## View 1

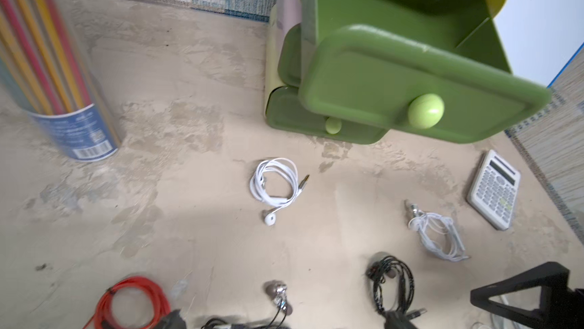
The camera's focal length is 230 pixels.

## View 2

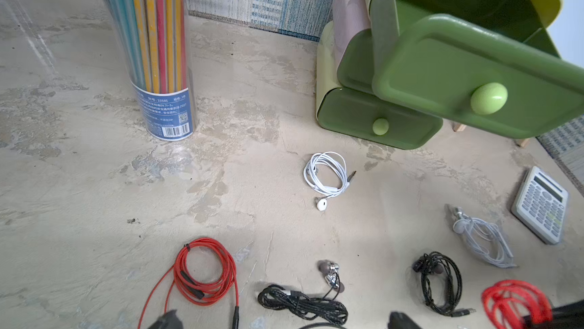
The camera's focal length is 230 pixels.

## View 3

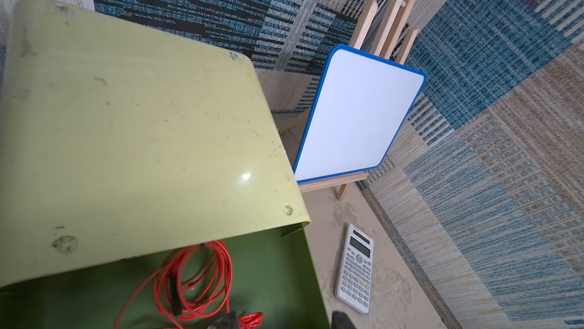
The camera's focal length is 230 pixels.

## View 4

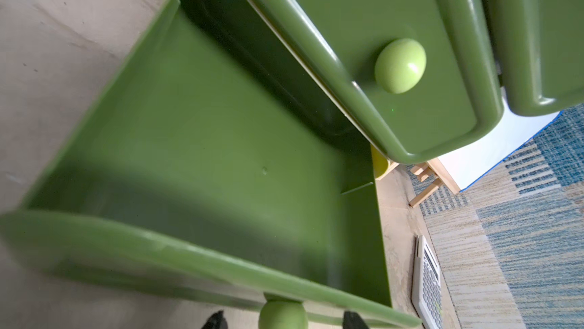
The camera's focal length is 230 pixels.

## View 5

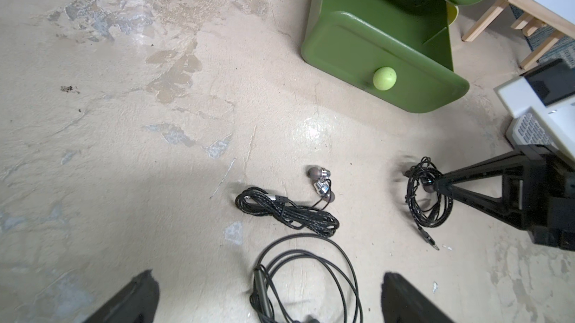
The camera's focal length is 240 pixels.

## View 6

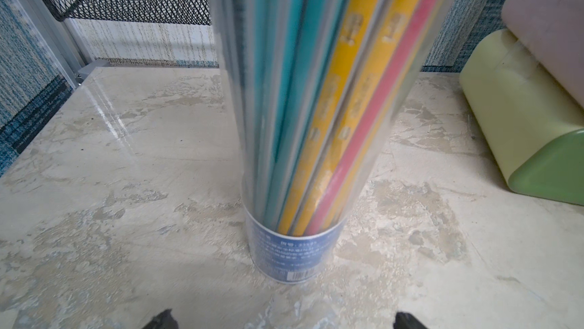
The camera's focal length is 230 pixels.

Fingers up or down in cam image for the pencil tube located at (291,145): up
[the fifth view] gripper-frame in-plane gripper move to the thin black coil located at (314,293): right: 3.5cm and down: 10.4cm
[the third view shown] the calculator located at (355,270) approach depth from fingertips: 29.5cm
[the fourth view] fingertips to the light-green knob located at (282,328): 0.3cm
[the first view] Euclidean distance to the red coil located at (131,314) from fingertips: 19.4cm
